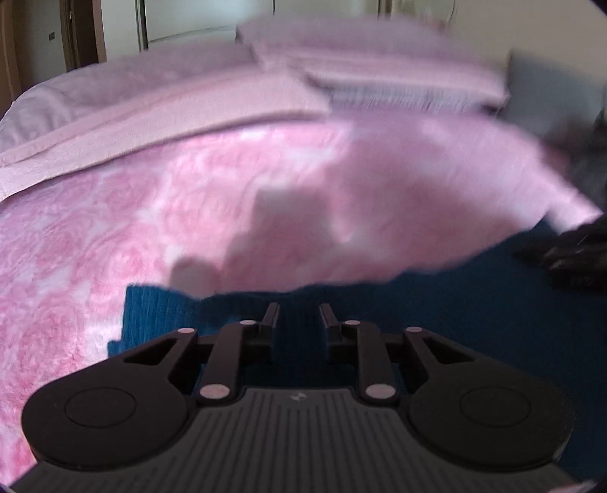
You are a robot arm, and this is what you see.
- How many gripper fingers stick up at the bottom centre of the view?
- There are two gripper fingers.
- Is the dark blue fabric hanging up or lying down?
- Lying on the bed
- Tell me how far into the scene the dark blue knitted garment seen at <455, 322> sits, measured from the camera. Roughly is fine.
- 16 cm
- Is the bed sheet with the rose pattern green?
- No, it's pink.
